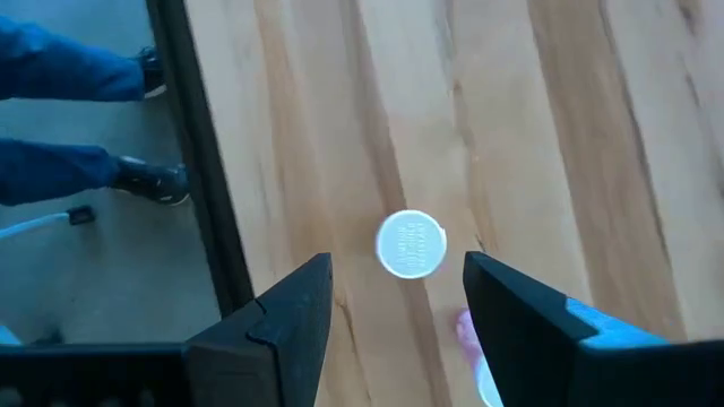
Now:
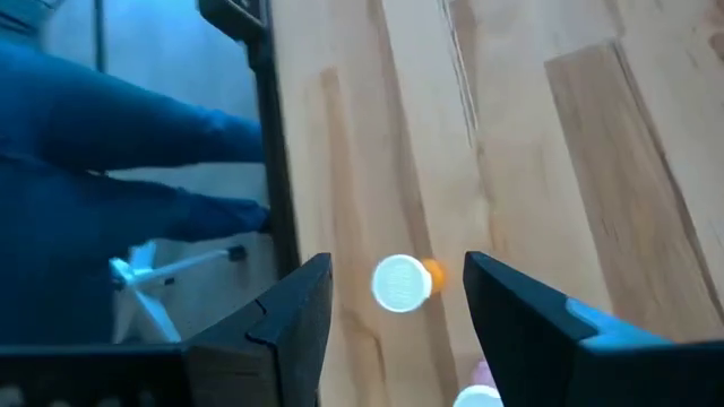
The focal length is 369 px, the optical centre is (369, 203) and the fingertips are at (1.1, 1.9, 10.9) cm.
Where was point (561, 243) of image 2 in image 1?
[540, 191]
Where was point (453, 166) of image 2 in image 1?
[426, 107]
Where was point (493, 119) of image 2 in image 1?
[470, 54]
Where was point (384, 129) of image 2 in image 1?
[341, 57]
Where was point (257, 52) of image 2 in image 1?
out of view
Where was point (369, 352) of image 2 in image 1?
[335, 323]
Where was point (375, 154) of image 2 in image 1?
[329, 87]
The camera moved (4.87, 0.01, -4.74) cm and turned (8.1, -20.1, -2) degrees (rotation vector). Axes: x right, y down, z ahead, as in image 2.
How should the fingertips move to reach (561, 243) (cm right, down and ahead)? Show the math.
In image 1: (540, 191)
Lens distortion: small
Without the rotation = (540, 191) rotated by (-8.1, 20.1, 2) degrees = (739, 258)
Parallax in x = 739 - 561 = 178 px
Pixels from centre = 739 - 369 = 370 px
Depth = (focal length * move right - pixels from centre * move ahead) / parallax = (369 * 4.87 - 370 * (-4.74)) / 178 = (1797.03 - (-1753.8)) / 178 = 3550.83 / 178 = 19.9 cm
Right of the camera ~ 10.5 cm
Down from the camera ~ 2.2 cm
Offset = (right, down, depth) - fingertips = (10.5, 2.2, 19.9) - (1.1, 1.9, 10.9) = (9.4, 0.3, 9.0) cm
Would closing now pinch that exact spot? no
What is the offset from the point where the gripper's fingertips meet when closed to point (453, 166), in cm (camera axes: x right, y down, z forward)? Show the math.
In image 1: (426, 107)
Lens distortion: small
Without the rotation = (426, 107) rotated by (-8.1, 20.1, 2) degrees = (572, 158)
Parallax in x = 572 - 453 = 119 px
Pixels from centre = 572 - 369 = 203 px
Depth = (focal length * move right - pixels from centre * move ahead) / parallax = (369 * 4.87 - 203 * (-4.74)) / 119 = (1797.03 - (-962.22)) / 119 = 2759.25 / 119 = 23.2 cm
Right of the camera = (x - centre x) * depth / focal length = (453 - 369) * 23.2 / 369 = 5.3 cm
Down from the camera = (y - centre y) * depth / focal length = (166 - 203) * 23.2 / 369 = -2.3 cm
Offset = (right, down, depth) - fingertips = (5.3, -2.3, 23.2) - (1.1, 1.9, 10.9) = (4.2, -4.2, 12.3) cm
Would closing now pinch that exact spot? no
